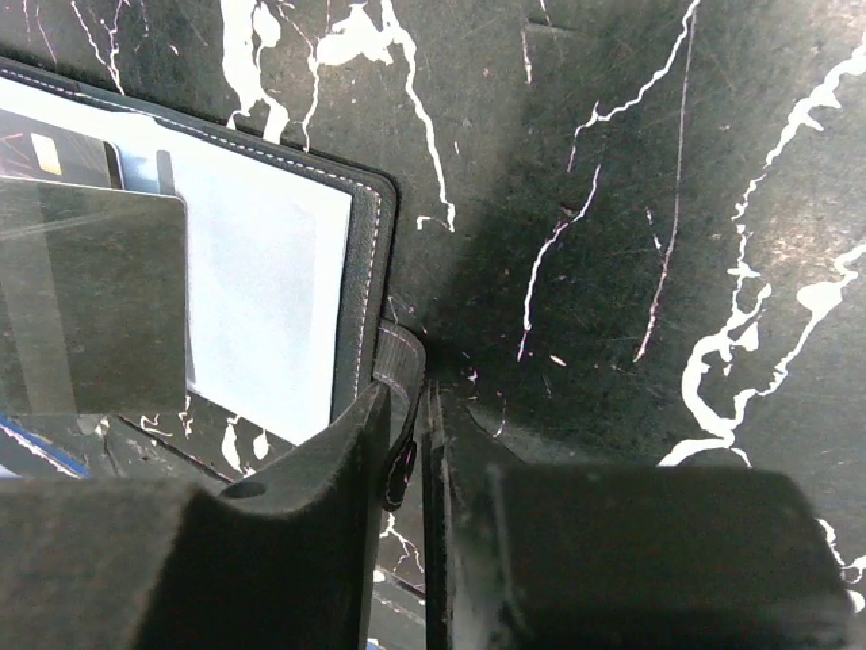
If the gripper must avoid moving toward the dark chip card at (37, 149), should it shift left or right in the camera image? right
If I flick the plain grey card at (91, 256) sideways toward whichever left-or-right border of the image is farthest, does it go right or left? right
